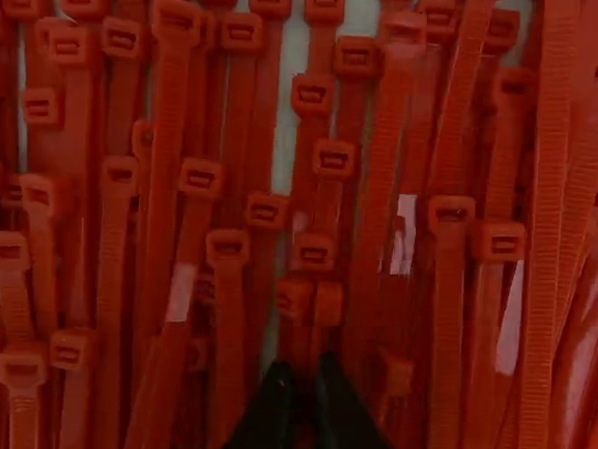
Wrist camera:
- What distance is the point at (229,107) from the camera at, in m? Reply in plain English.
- Along the camera's viewing axis, the point at (229,107) is 0.09m out.
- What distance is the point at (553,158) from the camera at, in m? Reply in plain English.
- Along the camera's viewing axis, the point at (553,158) is 0.08m out.
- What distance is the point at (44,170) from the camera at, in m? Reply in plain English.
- Along the camera's viewing axis, the point at (44,170) is 0.09m out.
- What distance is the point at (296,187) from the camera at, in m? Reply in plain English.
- Along the camera's viewing axis, the point at (296,187) is 0.09m out.
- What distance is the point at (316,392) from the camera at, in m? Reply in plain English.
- Along the camera's viewing axis, the point at (316,392) is 0.09m out.
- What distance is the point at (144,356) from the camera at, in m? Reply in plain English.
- Along the camera's viewing axis, the point at (144,356) is 0.09m out.
